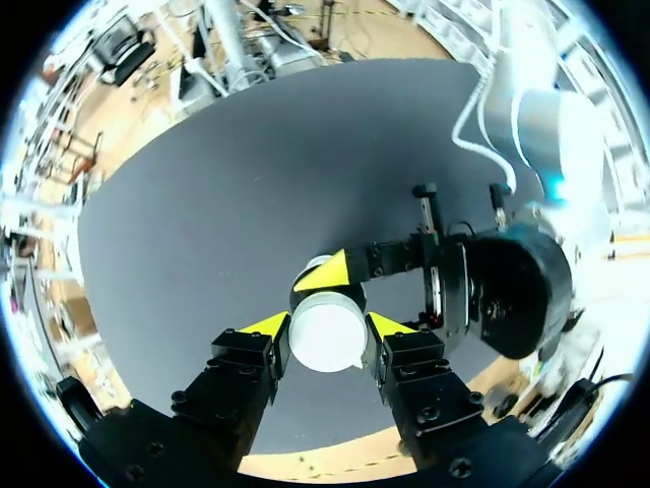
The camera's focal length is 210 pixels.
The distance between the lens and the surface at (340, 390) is 11 in.
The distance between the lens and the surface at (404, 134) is 13 in.
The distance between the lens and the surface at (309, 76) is 13 in.
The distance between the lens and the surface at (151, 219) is 11 in.
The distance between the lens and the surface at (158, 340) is 11 in.
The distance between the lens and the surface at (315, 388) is 11 in.
